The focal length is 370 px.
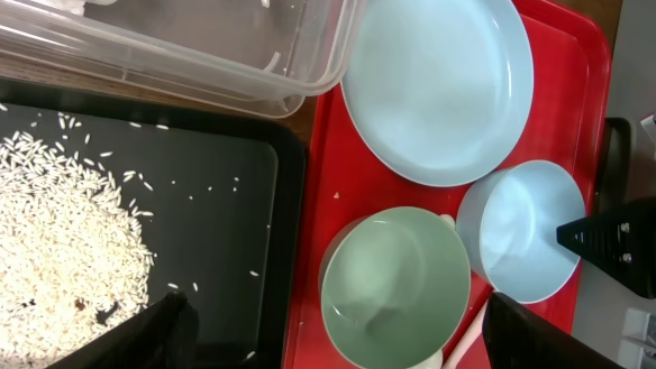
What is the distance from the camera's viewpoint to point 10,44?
0.21 meters

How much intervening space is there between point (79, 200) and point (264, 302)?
0.457ft

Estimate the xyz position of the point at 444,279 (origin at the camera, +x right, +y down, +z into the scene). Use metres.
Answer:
(0.094, 0.077, 0.290)

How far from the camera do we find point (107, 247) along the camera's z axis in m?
0.24

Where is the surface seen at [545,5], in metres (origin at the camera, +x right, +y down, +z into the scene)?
(0.202, -0.167, 0.327)

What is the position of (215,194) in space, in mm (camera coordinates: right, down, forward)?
(-79, 7, 258)

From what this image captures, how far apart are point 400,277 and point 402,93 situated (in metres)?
0.15

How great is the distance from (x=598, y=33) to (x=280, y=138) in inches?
13.36

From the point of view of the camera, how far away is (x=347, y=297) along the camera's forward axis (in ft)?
0.96

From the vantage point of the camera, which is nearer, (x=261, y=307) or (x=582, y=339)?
(x=261, y=307)

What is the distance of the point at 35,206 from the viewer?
0.736 ft

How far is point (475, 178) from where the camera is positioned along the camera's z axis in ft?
0.99

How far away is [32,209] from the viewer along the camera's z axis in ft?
0.73

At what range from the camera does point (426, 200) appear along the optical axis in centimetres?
31.1

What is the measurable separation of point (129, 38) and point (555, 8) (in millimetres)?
363

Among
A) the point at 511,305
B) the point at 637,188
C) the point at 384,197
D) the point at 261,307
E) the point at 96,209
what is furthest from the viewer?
the point at 637,188

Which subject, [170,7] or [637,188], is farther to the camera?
[637,188]

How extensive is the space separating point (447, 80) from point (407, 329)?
8.32 inches

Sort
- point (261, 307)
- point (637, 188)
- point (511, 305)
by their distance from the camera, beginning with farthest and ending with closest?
1. point (637, 188)
2. point (261, 307)
3. point (511, 305)

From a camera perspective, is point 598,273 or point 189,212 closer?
point 189,212

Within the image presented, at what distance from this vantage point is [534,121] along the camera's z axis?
0.34 meters

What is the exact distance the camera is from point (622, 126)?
359 millimetres

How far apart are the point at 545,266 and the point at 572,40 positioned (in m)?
0.23
